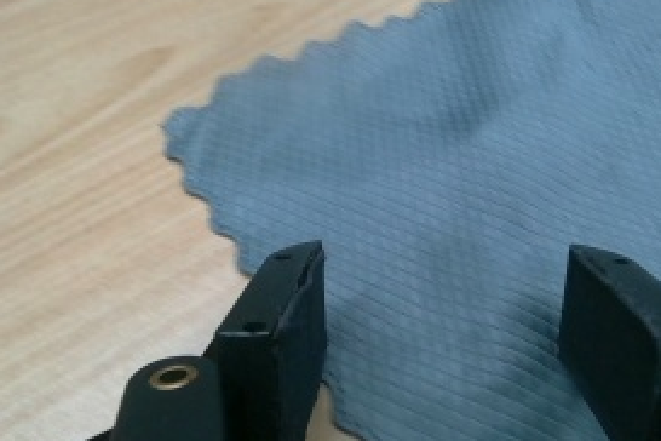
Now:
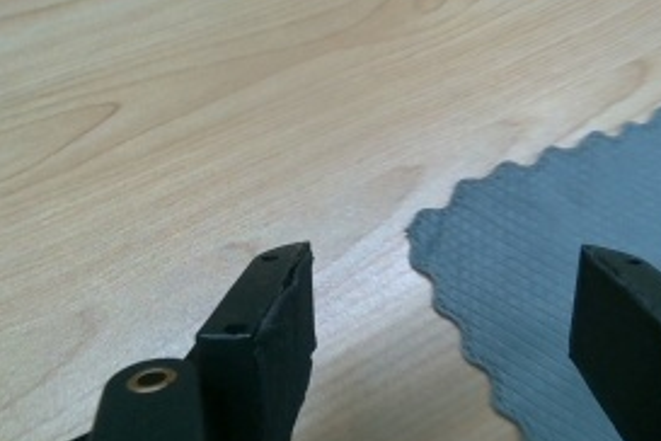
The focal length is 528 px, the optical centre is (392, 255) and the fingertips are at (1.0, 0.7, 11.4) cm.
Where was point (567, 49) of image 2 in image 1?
out of view
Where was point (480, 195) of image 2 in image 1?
[240, 92]
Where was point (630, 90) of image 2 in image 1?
out of view
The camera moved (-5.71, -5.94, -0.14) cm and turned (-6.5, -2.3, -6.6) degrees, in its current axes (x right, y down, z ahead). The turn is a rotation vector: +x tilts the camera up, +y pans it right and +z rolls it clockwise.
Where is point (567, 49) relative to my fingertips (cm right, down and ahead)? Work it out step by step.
In image 1: out of view, so can't triangulate
Depth ≈ 16.9 cm
Right of the camera = (x - centre x) · depth / focal length = (567 - 392) · 16.9 / 528 = 5.6 cm
Down from the camera = (y - centre y) · depth / focal length = (49 - 255) · 16.9 / 528 = -6.6 cm
Offset = (right, down, depth) - fingertips = (5.6, -6.6, 16.9) - (1.0, 0.7, 11.4) = (4.6, -7.3, 5.5) cm
Between the fingers? no
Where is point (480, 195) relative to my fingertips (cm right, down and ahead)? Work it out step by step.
In image 1: (240, 92)
Lens distortion: small
With the camera's turn undone = (240, 92) rotated by (6.5, 2.3, 6.6) degrees = (280, 10)
Parallax in x = 280 - 480 = -200 px
Pixels from centre = 280 - 392 = -112 px
Depth = (focal length · move right - pixels from centre · move ahead) / parallax = (528 · (-5.71) - (-112) · (-0.14)) / (-200) = (-3014.88 - 15.68) / (-200) = -3030.56 / (-200) = 15.2 cm
Right of the camera = (x - centre x) · depth / focal length = (480 - 392) · 15.2 / 528 = 2.5 cm
Down from the camera = (y - centre y) · depth / focal length = (195 - 255) · 15.2 / 528 = -1.7 cm
Offset = (right, down, depth) - fingertips = (2.5, -1.7, 15.2) - (1.0, 0.7, 11.4) = (1.5, -2.4, 3.8) cm
Between the fingers? no
